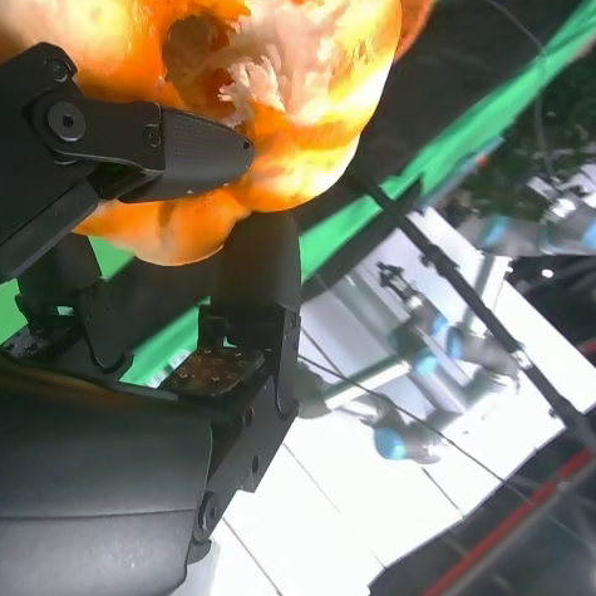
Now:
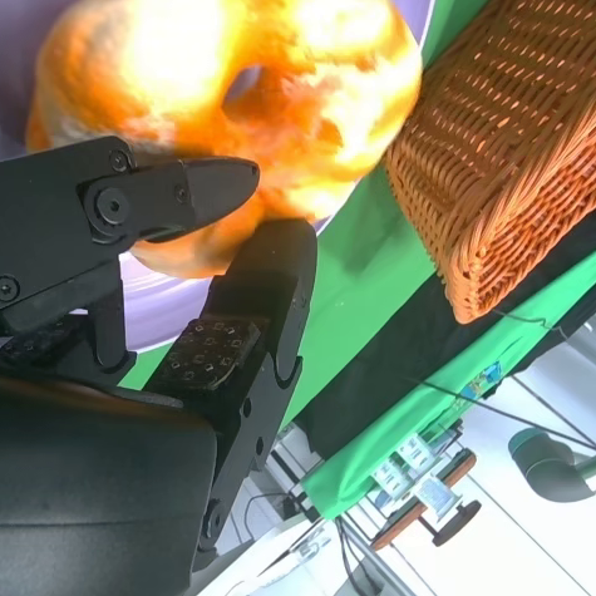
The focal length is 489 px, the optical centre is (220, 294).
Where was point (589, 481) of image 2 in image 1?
[328, 401]
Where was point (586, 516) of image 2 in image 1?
[331, 434]
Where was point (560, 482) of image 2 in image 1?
[309, 403]
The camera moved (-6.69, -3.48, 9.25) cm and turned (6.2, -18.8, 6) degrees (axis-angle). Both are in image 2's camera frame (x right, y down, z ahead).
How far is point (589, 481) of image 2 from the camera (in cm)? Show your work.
Match in image 1: (328, 401)
Lens distortion: too large to triangulate
Depth by eye ≈ 117.7 cm
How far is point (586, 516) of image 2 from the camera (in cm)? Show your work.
Match in image 1: (331, 434)
Lens distortion: too large to triangulate
Depth by eye ≈ 162.7 cm
